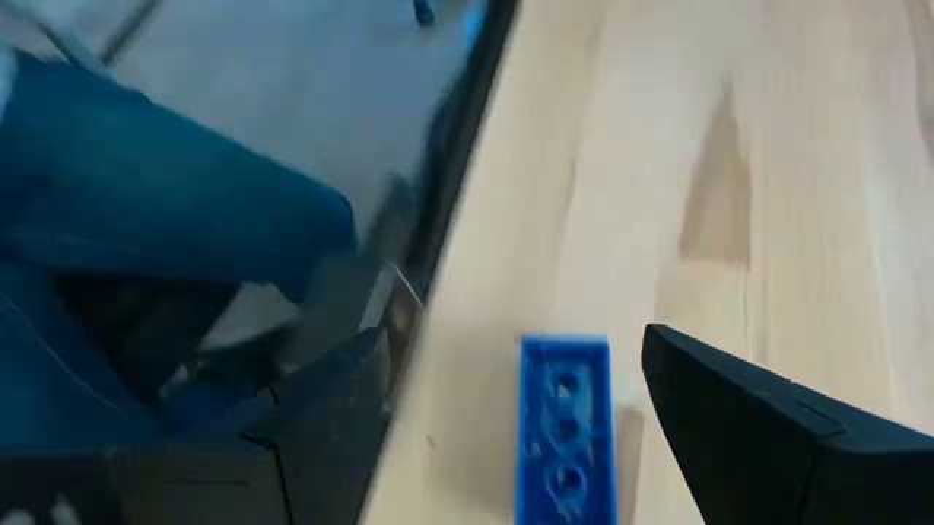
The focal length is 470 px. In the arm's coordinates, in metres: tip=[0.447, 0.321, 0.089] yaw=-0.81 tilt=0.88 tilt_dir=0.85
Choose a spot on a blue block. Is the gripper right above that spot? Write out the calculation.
Blue block: pixel (568, 429)
Spot straight below the gripper: (526, 403)
Gap right in the image: about 0.014 m
Gap up in the image: about -0.009 m
Image right, in the arm's axes = (cos(yaw), sin(yaw)) = (cos(-0.81), sin(-0.81)) = (0.689, -0.724)
Image up, in the arm's axes = (-sin(yaw), cos(yaw)) = (0.724, 0.689)
Move = gap right * image right + gap up * image up = 0.014 * (0.689, -0.724) + (-0.009) * (0.724, 0.689) = (0.003, -0.016) m
New position = tip + move = (0.447, 0.321) + (0.003, -0.016) = (0.450, 0.305) m
Length of the move = sqrt(0.003^2 + (-0.016)^2) = 0.016 m
Lined up (within 0.02 m)? 0.016 < 0.02, so yes
